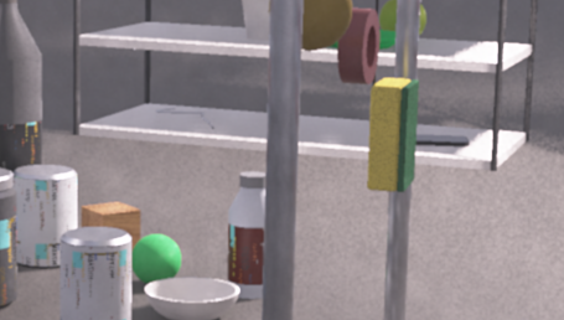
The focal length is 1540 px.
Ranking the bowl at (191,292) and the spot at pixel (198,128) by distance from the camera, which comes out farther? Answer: The spot at pixel (198,128).
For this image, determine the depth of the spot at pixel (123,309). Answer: 4.7ft.
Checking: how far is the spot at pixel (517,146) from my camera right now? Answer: 8.8ft.
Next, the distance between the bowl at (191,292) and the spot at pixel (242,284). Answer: 0.2ft.
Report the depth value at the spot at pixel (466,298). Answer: 5.6ft.
